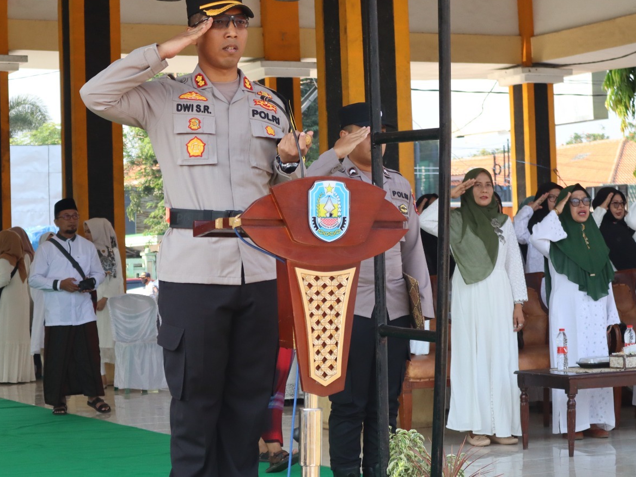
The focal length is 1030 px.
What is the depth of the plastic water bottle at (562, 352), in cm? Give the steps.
Endpoints: (562, 328), (562, 371)
Real size ≈ 27.6 cm
Apparent size = 371 - 328 = 43 px
Depth = focal length * real size / apparent size = 1030 * 27.6 / 43 = 661.1 cm
